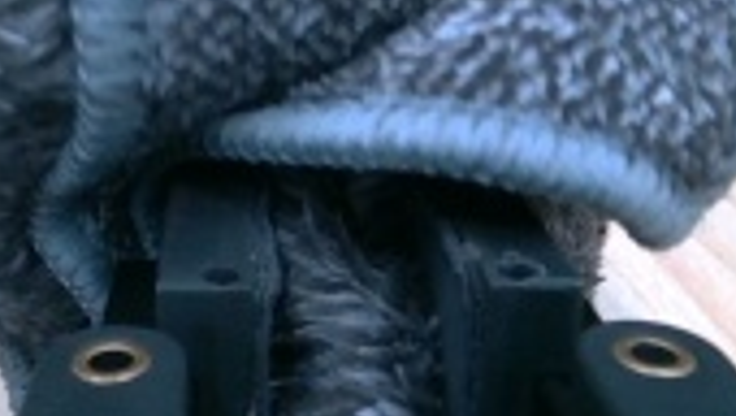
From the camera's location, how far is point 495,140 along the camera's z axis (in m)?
0.08

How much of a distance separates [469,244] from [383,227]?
0.01 metres

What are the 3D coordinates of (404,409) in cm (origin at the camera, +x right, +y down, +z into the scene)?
(0.3, 1.8, 8.5)

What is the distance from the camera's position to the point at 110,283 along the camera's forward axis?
92 millimetres

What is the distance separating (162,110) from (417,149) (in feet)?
0.07

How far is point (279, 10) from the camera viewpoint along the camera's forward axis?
8.0cm

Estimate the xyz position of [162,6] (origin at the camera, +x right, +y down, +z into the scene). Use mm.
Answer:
(-17, -17, 77)

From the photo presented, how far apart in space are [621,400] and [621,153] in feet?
0.08

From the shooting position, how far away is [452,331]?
8.2cm

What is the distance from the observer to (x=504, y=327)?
0.253ft

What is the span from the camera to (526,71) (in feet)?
0.27

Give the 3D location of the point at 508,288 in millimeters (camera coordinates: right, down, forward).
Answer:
(11, 6, 76)

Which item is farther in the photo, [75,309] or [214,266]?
[75,309]

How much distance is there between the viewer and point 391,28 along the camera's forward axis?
85 millimetres

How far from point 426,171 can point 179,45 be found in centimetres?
2.8

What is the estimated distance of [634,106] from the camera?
0.276ft

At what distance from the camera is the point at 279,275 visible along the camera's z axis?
0.09 metres
